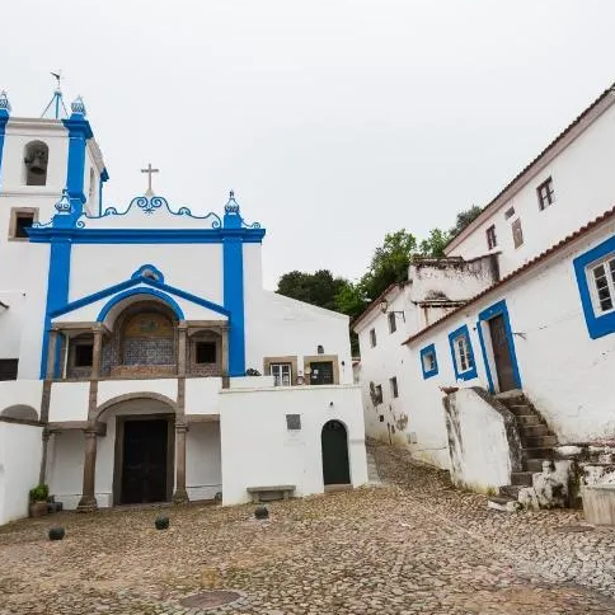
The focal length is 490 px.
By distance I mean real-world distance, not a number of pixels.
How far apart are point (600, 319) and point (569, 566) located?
5456mm

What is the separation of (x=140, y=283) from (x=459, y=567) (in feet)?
46.2

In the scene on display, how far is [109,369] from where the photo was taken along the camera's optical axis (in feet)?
57.6

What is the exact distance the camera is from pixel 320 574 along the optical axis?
6167 mm

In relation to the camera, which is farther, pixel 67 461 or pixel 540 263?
pixel 67 461

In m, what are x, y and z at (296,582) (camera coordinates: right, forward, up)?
(-0.14, 5.91, -3.36)

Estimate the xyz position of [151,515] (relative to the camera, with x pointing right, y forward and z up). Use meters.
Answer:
(-4.38, 13.53, -5.84)

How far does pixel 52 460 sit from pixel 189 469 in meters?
4.63

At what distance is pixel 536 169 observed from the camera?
18507 mm

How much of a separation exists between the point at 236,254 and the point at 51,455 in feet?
32.8

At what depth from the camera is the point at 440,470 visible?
15497 mm

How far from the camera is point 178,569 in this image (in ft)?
23.1

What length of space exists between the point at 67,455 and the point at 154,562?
424 inches

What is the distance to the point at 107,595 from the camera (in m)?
5.90

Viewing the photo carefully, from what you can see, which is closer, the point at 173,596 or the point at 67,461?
the point at 173,596

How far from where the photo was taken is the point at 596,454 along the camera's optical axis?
364 inches

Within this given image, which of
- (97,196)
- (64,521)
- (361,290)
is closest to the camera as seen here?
(64,521)

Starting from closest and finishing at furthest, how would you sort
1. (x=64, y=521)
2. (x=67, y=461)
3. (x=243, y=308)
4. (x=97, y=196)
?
1. (x=64, y=521)
2. (x=67, y=461)
3. (x=243, y=308)
4. (x=97, y=196)

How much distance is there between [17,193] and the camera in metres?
22.2

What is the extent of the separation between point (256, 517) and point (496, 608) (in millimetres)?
7243

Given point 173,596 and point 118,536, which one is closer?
point 173,596

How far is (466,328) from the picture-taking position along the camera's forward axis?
14.7 m

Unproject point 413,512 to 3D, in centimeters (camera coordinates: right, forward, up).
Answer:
(216, 1005, -420)
